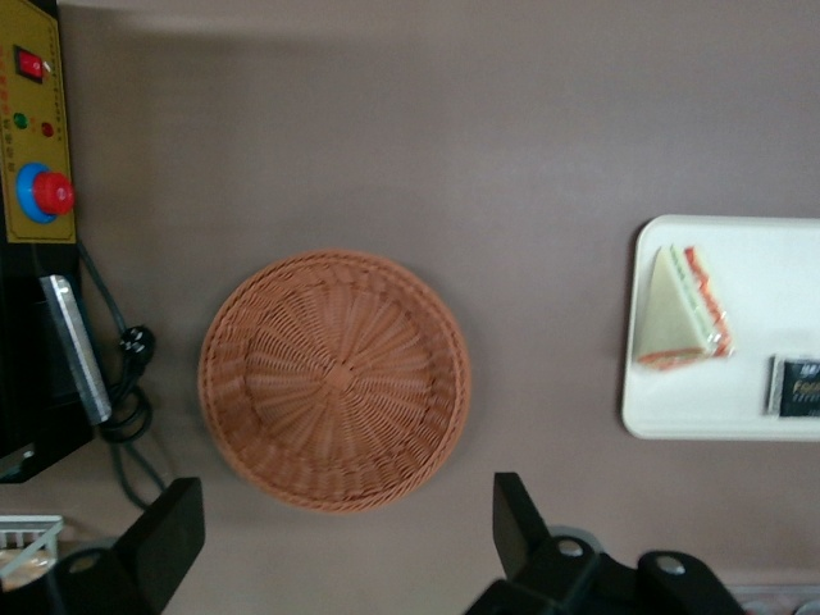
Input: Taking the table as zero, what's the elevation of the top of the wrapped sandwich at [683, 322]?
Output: approximately 10.0 centimetres
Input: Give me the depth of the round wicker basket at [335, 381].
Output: approximately 57.9 centimetres
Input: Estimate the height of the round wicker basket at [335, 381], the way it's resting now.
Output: approximately 5.6 centimetres
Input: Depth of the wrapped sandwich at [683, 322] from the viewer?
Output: approximately 52.8 centimetres
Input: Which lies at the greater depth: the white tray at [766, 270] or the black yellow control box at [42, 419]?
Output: the white tray
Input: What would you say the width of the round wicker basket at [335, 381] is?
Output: approximately 28.9 centimetres
